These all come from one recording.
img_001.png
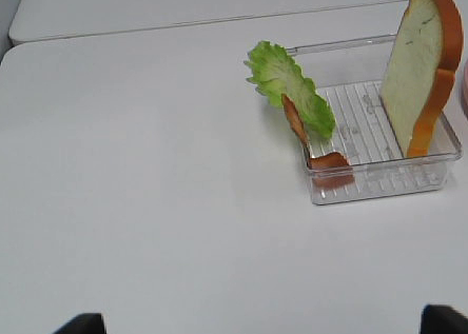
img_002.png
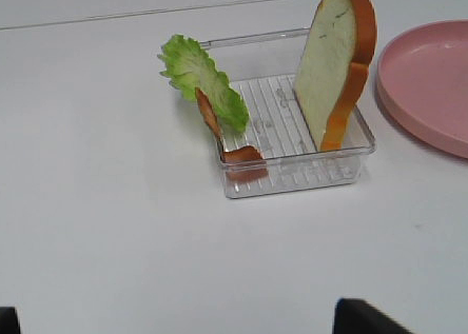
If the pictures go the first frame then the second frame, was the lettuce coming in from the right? Yes
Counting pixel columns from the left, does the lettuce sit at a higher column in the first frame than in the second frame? Yes
